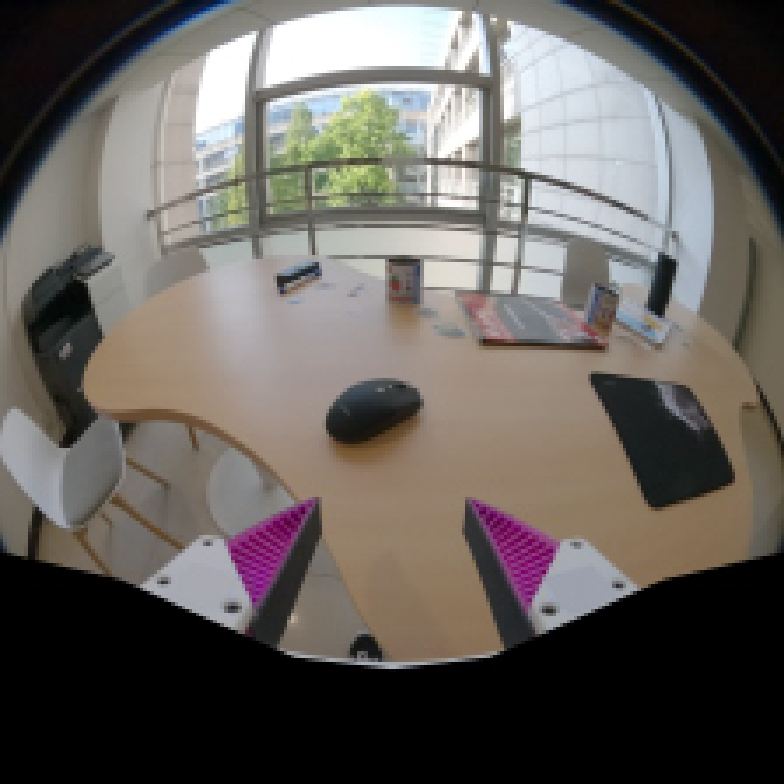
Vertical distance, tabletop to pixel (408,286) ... 4.2 cm
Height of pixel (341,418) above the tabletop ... 2.6 cm
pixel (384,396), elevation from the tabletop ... 3.2 cm
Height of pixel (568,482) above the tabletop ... 0.0 cm
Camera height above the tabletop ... 24.1 cm
